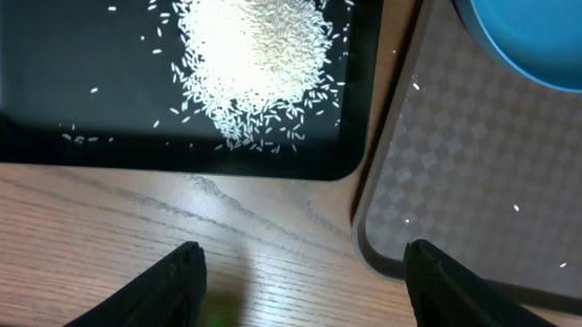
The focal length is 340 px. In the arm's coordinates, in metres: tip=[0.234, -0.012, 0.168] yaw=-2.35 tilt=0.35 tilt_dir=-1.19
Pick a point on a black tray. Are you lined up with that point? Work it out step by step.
Black tray: pixel (54, 47)
Going straight down, the gripper lands at: (269, 151)
Error right in the picture ≈ -0.152 m
Error up in the picture ≈ 0.077 m
Picture right, in the arm's axes = (cos(yaw), sin(yaw)) = (cos(-2.35), sin(-2.35)) = (-0.703, -0.711)
Picture up, in the arm's axes = (-sin(yaw), cos(yaw)) = (0.711, -0.703)
Move = error right × picture right + error up × picture up = -0.152 × (-0.703, -0.711) + 0.077 × (0.711, -0.703) = (0.162, 0.054) m
Goal = tip + move = (0.234, -0.012) + (0.162, 0.054) = (0.396, 0.042) m
Length of the move = √(0.162² + 0.054²) = 0.171 m
Lined up (within 0.02 m)? 0.171 ≥ 0.02, so no
